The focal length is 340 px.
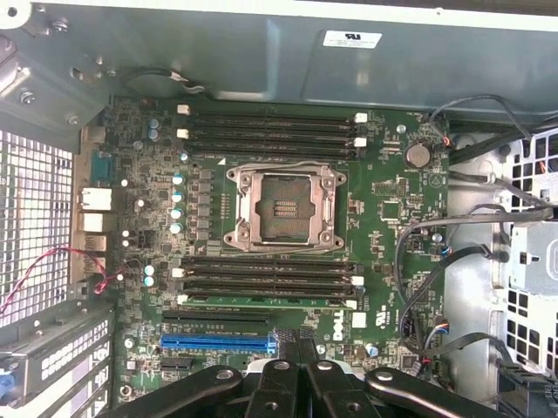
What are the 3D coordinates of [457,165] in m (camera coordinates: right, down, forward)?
(0.168, -0.045, 0.321)

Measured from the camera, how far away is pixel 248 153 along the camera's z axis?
0.30m

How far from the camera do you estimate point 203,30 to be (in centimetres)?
19.2

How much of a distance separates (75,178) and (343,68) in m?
0.21

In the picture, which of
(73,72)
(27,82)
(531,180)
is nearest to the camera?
(27,82)

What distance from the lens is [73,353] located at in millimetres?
233

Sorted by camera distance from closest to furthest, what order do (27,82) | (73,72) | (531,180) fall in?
(27,82)
(73,72)
(531,180)

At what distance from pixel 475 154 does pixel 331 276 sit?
17.6 centimetres

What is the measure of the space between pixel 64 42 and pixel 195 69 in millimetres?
81

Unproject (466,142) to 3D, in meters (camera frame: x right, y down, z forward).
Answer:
(0.178, -0.067, 0.322)

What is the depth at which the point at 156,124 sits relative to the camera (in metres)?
0.29

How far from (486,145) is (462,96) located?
0.234 feet

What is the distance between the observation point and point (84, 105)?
0.751 ft

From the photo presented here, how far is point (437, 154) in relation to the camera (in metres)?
0.30

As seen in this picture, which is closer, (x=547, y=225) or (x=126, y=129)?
(x=547, y=225)

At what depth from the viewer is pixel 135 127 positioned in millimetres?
298

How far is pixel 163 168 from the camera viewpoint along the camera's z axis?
11.73 inches

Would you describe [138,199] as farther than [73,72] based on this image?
Yes

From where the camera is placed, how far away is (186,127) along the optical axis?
289 millimetres

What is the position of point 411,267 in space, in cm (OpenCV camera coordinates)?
(11.8, 4.8, 30.2)

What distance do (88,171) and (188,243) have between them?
0.329 feet

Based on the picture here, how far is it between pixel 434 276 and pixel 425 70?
170 mm

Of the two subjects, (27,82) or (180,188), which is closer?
(27,82)
